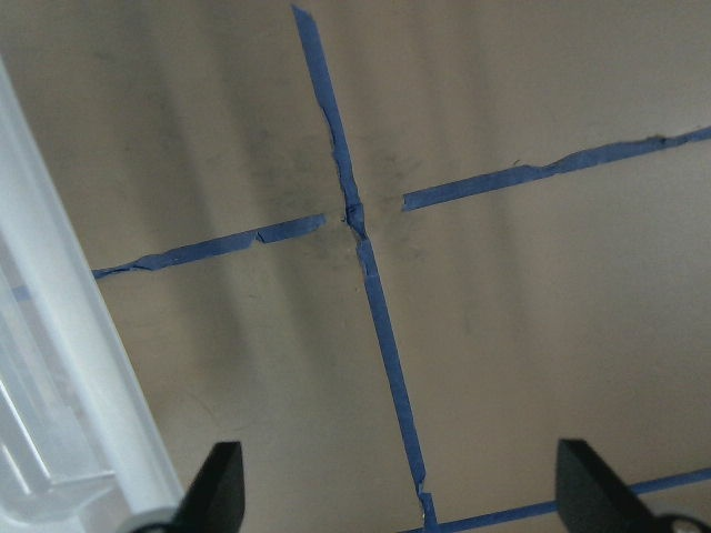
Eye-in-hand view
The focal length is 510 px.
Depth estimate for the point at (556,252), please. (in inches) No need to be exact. The distance from the camera to the point at (556,252) is 12 in.
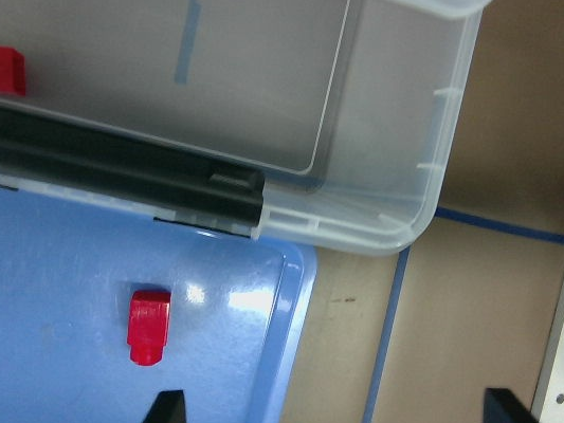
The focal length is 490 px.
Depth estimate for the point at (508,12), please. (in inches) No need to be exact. The distance from the camera to the point at (508,12) is 19 in.
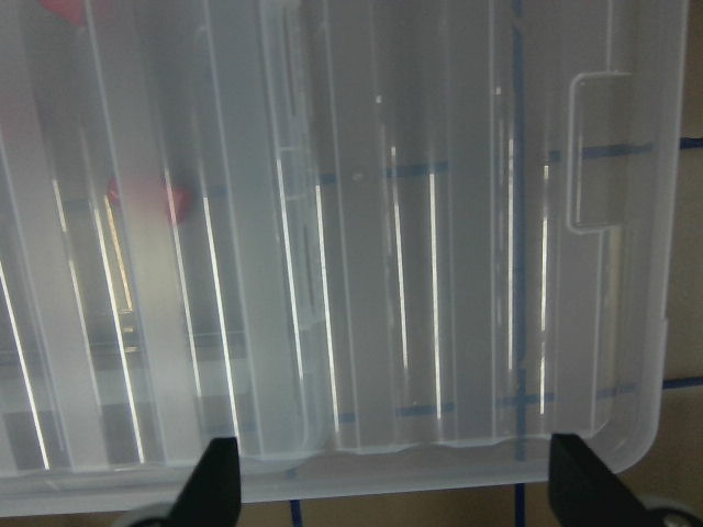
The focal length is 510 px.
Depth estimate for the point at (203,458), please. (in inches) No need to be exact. The distance from the camera to the point at (203,458) is 5 in.
